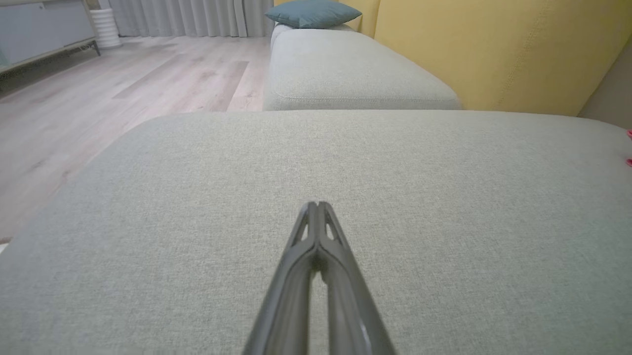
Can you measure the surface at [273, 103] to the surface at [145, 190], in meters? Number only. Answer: 0.442
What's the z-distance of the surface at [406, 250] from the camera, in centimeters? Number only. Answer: 21.2
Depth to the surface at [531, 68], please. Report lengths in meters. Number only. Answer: 0.554
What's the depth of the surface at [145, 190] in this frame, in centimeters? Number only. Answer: 26.3
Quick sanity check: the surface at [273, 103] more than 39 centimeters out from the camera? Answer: yes
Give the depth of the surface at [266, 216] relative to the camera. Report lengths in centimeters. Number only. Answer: 23.5
